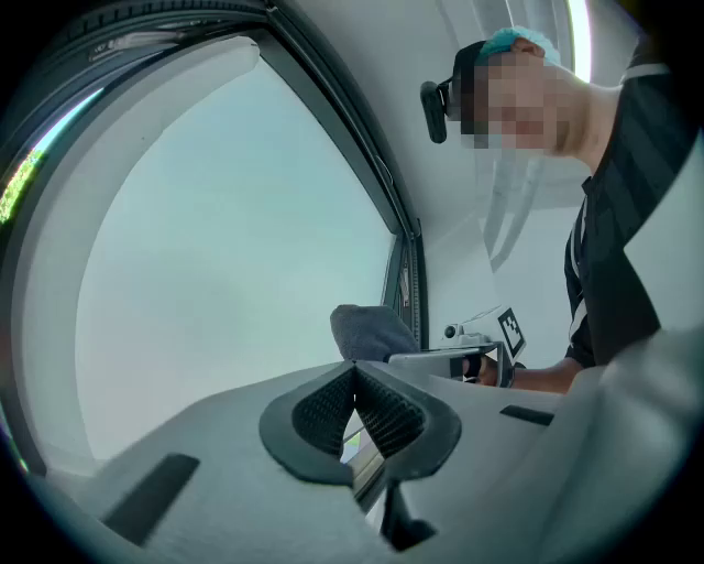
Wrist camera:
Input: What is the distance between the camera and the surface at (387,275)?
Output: 69.2 cm.
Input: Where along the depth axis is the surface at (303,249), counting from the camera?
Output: 32.7 cm.
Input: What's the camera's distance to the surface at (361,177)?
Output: 47.5 cm.
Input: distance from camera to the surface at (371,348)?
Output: 15.1 cm.
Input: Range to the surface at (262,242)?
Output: 25.2 cm.
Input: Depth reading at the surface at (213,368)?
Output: 18.3 cm.
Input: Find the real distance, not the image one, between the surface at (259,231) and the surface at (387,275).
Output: 54.1 cm.
